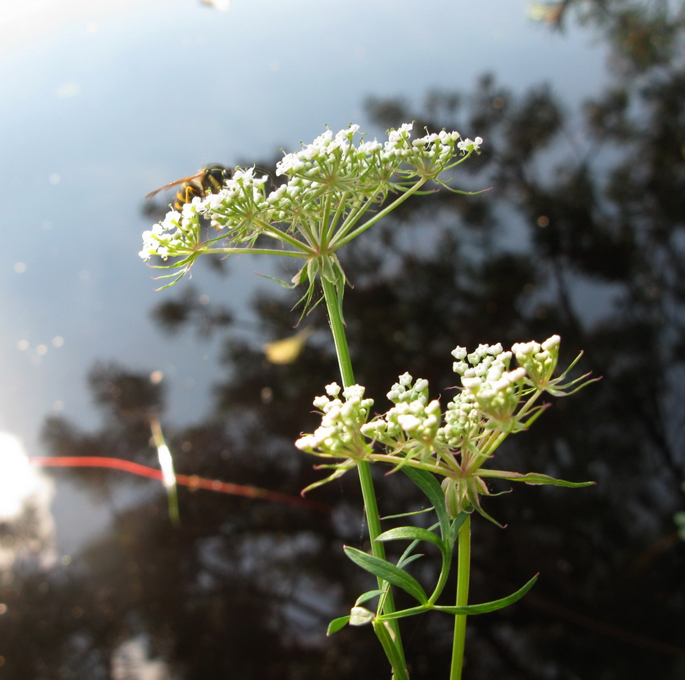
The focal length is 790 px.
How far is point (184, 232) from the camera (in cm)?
11.1
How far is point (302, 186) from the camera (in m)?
0.107
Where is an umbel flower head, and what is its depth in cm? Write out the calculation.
Pixel: (309, 200)
Edges: (142, 257), (479, 142)
Span in pixels = √((479 − 142)² + (257 − 142)²) = 356 px
Real span ≈ 5.0 cm
Depth = focal length × real span ÷ span in pixels = 790 × 5.0 ÷ 356 = 11.1 cm
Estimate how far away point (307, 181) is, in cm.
10.8
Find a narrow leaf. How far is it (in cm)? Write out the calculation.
Pixel: (532, 479)
Edges: (477, 473), (595, 483)
Span in pixels = √((595 − 477)² + (483 − 473)²) = 118 px
Real span ≈ 1.5 cm
Depth = focal length × real span ÷ span in pixels = 790 × 1.5 ÷ 118 = 10.0 cm
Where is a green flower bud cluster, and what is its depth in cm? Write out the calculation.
Pixel: (448, 428)
Edges: (298, 446), (590, 381)
Span in pixels = √((590 − 298)² + (446 − 381)²) = 299 px
Real span ≈ 3.8 cm
Depth = focal length × real span ÷ span in pixels = 790 × 3.8 ÷ 299 = 10.0 cm
